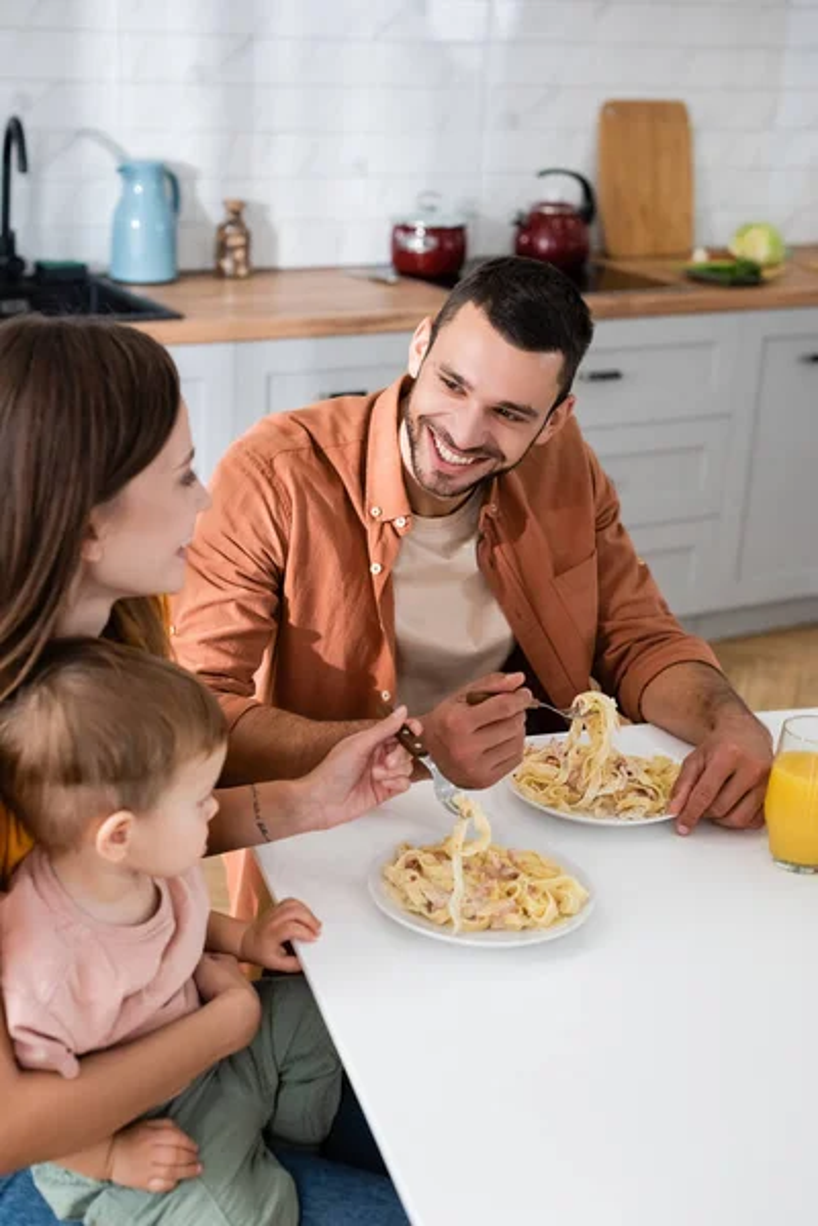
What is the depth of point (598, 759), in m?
1.67
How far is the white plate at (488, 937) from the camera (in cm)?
138.1
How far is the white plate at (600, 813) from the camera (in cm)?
185.4
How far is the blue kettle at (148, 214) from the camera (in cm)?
349.0
